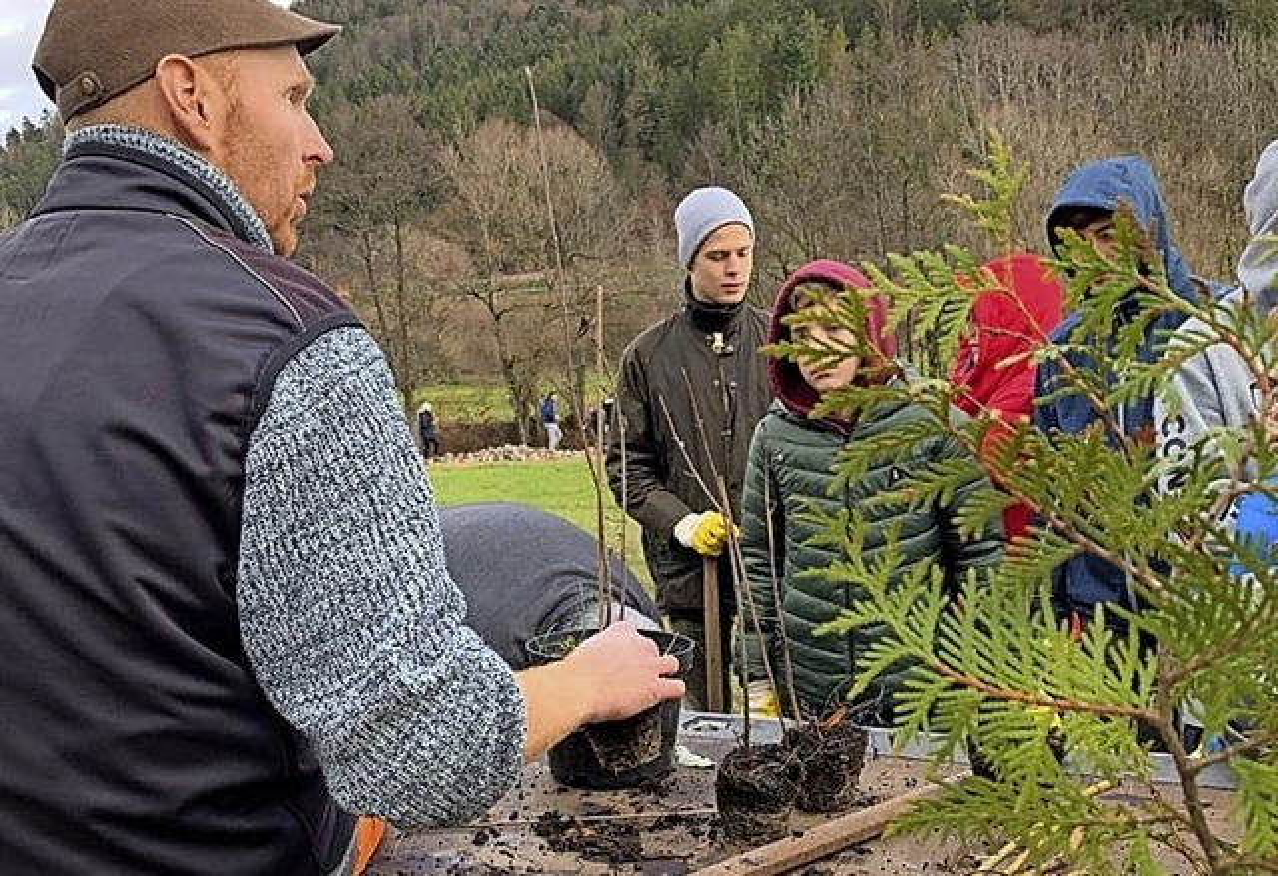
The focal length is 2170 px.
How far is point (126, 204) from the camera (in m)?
2.297
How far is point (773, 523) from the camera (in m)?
3.738
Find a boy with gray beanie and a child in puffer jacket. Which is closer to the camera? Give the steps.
Boy with gray beanie: at (695, 426), depth ≈ 432.5 cm
Child in puffer jacket: at (813, 481), depth ≈ 360.7 cm
Compare the depths: 360.7 < 432.5
Closer: child in puffer jacket
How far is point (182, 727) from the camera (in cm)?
223.8
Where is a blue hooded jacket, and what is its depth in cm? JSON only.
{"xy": [1075, 408], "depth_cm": 344.0}
